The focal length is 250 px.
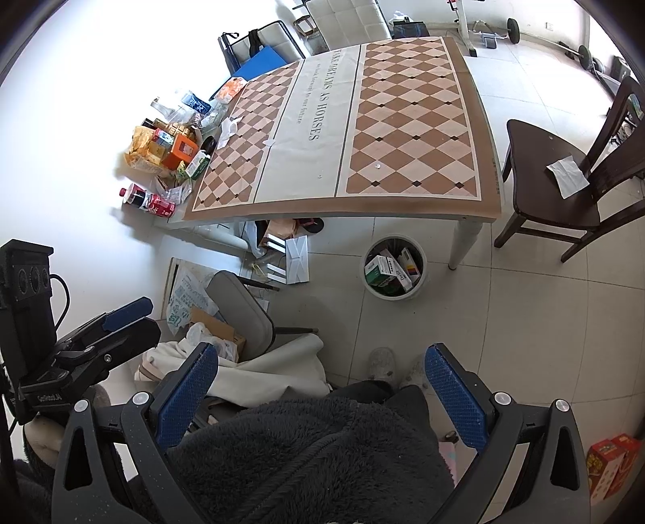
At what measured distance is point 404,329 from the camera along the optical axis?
105.4cm

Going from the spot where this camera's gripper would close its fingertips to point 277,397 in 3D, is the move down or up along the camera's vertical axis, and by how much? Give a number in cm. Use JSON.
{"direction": "down", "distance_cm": 37.2}

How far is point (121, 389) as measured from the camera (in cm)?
70.0

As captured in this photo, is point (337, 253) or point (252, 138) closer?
point (252, 138)

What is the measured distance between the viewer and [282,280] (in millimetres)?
1331

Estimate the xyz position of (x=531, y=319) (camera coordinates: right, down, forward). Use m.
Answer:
(0.929, 0.196, 0.789)

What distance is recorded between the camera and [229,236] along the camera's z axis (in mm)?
1234

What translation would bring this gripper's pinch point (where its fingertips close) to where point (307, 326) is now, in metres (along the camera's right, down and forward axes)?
(-0.063, 0.234, 1.141)

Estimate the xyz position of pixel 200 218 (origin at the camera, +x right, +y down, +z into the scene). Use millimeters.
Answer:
(-375, -175, 707)

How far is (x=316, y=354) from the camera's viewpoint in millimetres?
1098

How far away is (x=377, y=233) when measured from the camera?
3.966 ft

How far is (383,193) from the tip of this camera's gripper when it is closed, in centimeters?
40.1

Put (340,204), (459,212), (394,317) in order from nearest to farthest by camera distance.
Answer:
(459,212) → (340,204) → (394,317)

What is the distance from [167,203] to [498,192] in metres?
0.982

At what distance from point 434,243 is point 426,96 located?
2.398 feet

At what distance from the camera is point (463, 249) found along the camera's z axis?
0.700m

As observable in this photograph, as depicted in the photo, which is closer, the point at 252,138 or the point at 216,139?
the point at 252,138

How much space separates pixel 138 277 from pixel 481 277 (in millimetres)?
1494

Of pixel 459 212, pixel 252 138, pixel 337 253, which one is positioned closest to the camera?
pixel 459 212

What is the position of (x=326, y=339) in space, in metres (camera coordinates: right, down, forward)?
(0.034, 0.326, 1.211)

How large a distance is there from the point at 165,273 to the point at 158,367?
1.646ft

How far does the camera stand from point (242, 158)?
677mm

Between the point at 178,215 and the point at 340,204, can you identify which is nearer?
the point at 340,204

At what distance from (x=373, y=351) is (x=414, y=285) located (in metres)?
0.381

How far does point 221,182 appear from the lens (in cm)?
69.6

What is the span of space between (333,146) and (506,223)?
3.022ft

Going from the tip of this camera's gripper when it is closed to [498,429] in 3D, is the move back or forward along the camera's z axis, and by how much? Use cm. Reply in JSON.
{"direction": "back", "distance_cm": 7.9}
